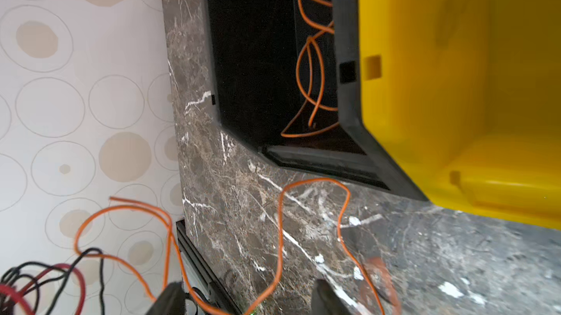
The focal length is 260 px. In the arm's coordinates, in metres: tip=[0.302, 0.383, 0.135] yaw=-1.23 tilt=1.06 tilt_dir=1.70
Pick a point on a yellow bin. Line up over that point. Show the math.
Yellow bin: pixel (491, 47)
Going straight down, the gripper lands at: (421, 207)
Error right in the image: about 0.017 m
Error up in the image: about 0.081 m
Image right, in the arm's axes = (cos(yaw), sin(yaw)) = (cos(-1.23), sin(-1.23)) = (0.334, -0.942)
Image up, in the arm's axes = (-sin(yaw), cos(yaw)) = (0.942, 0.334)
Move = error right * image right + error up * image up = 0.017 * (0.334, -0.942) + 0.081 * (0.942, 0.334) = (0.082, 0.011) m
Target = tip + move = (0.302, 0.383) + (0.082, 0.011) = (0.384, 0.394) m
Distance to move = sqrt(0.082^2 + 0.011^2) = 0.083 m
Already lined up (within 0.02 m)? 0.083 >= 0.02, so no
